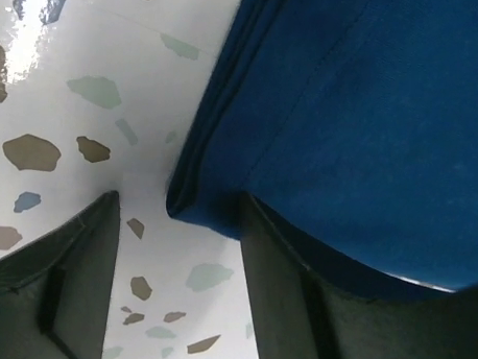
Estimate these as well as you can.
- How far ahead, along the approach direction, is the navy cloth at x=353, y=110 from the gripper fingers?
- 1.8 centimetres
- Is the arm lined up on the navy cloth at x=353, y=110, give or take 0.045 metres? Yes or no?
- no
